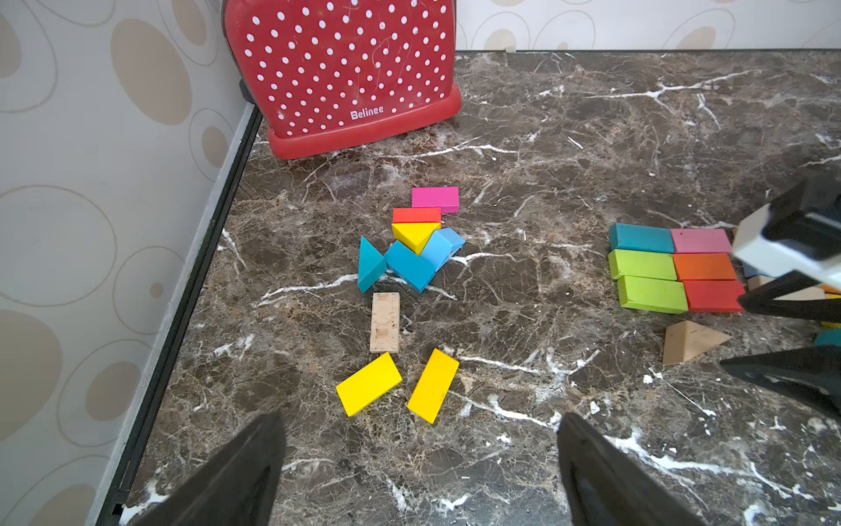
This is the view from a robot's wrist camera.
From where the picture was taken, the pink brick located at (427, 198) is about 0.375 metres away.
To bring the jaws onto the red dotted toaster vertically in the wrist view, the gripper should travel 0.123 metres up.
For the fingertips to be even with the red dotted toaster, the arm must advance 0.326 metres.
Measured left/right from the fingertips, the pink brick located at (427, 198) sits 0.014 metres to the right.
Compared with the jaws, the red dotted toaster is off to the left.
